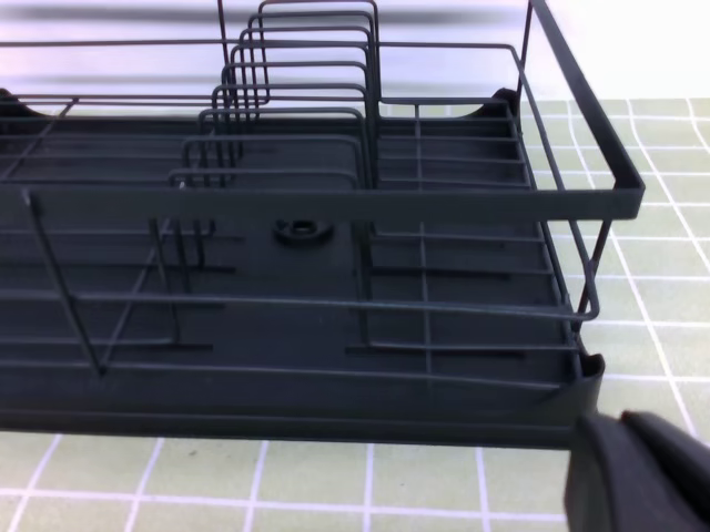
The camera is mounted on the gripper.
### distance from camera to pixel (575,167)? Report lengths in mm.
476 mm.

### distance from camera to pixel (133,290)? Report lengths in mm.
363 mm.

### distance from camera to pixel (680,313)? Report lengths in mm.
362 mm.

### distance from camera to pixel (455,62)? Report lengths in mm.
537 mm.

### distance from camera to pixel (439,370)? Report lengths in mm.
314 mm.

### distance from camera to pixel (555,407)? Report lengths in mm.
288 mm.

